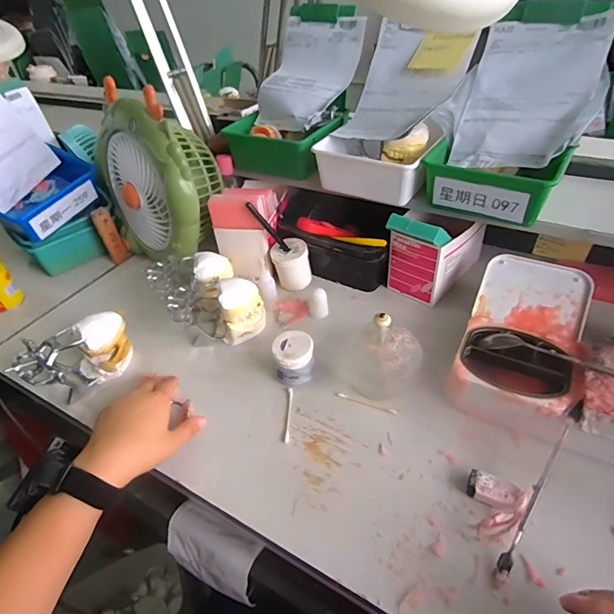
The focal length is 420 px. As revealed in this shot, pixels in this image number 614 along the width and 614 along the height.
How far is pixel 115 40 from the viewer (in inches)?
50.49

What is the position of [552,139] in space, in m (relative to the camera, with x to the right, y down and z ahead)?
(0.283, -0.193, 0.484)

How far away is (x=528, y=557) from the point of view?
35.9 cm

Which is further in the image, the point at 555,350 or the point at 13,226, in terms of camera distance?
the point at 13,226

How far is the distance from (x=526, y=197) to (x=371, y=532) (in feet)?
1.282

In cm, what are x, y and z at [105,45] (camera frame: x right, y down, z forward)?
(-62.5, -80.9, 129.9)

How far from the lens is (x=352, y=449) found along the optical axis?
451 millimetres

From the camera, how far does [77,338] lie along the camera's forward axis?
52.6 cm

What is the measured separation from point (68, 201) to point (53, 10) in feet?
3.388

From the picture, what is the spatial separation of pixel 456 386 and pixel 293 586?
26.8 cm

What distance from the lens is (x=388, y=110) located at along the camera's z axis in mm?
595

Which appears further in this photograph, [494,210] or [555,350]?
[494,210]

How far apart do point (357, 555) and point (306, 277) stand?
0.387m

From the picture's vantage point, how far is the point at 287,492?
42.0 cm

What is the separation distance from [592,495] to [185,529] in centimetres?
42.4

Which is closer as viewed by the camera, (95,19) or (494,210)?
(494,210)

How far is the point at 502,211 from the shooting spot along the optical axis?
0.497 metres

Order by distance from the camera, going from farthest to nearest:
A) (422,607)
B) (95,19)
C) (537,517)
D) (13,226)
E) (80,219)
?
(95,19) → (80,219) → (13,226) → (537,517) → (422,607)

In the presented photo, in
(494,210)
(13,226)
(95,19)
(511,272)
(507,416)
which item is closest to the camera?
(507,416)

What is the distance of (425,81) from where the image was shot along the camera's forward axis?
56.7 centimetres

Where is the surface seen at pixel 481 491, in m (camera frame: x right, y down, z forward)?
(0.163, 0.172, 0.392)

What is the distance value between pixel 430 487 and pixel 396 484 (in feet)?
0.108

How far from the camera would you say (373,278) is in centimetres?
63.2
